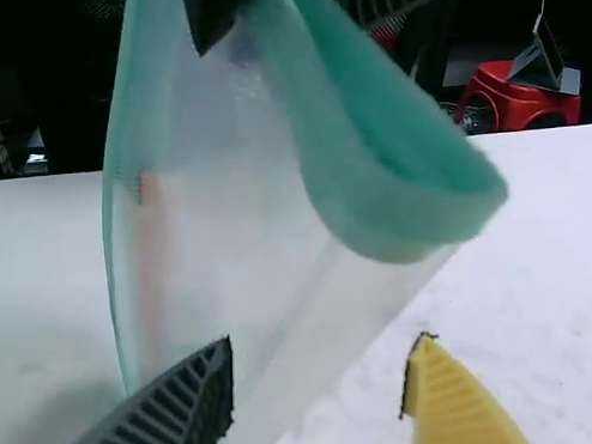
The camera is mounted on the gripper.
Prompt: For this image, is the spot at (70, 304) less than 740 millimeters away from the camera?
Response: yes

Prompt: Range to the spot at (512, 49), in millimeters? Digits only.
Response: 1885

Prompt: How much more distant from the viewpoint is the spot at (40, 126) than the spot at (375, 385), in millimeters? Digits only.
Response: 314

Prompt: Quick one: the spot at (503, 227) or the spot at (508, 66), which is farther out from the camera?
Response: spot at (508, 66)

